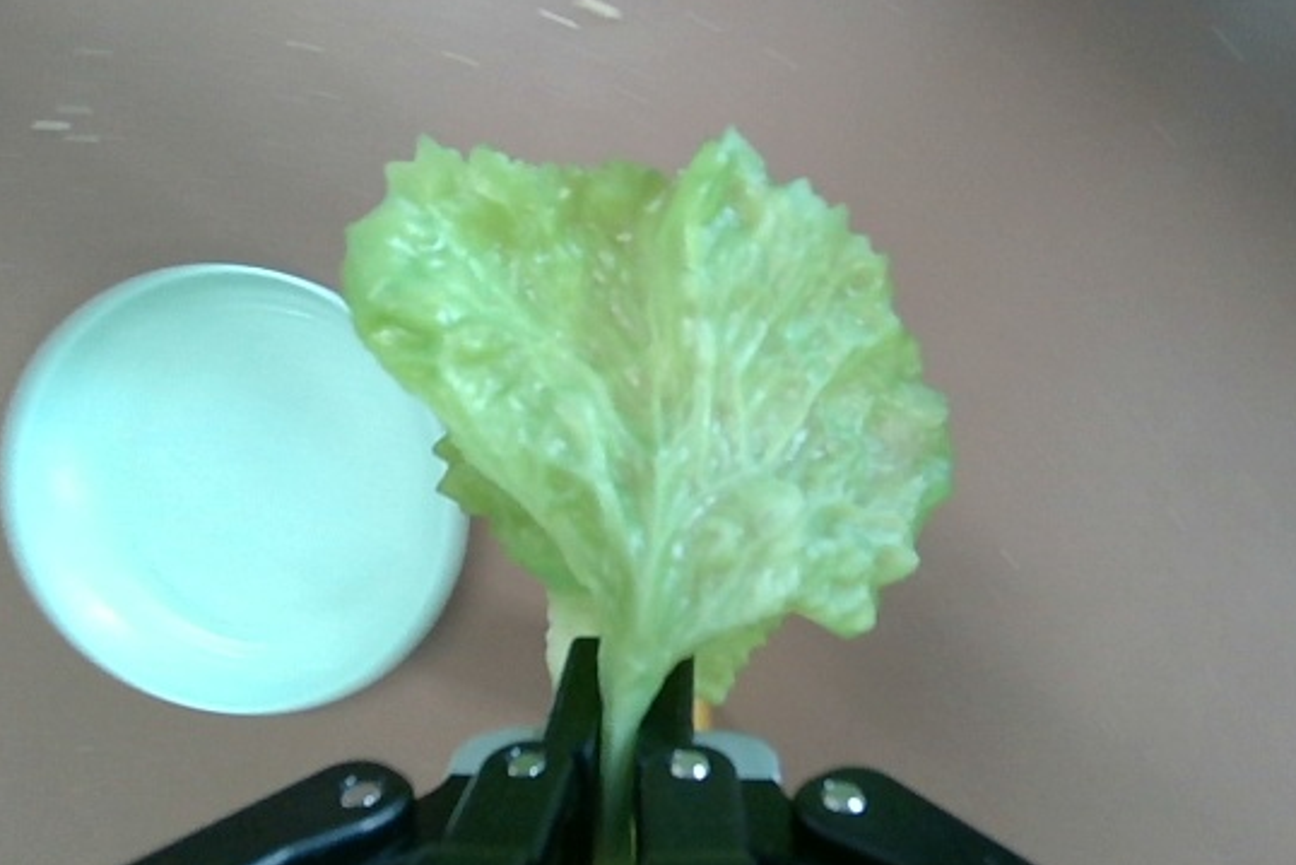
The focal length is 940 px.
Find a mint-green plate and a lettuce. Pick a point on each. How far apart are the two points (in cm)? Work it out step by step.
Mint-green plate: pixel (227, 521), depth ≈ 42.4 cm
Lettuce: pixel (668, 367), depth ≈ 15.2 cm
Difference in the image plane ≈ 22.3 cm
Depth difference = 42.4 − 15.2 = 27.2 cm
Straight-line distance = √(difference in the image plane² + depth difference²) = √(22.3² + 27.2²) = 35.2 cm
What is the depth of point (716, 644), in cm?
15.4
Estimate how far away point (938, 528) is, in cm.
42.5
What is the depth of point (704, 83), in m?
0.406
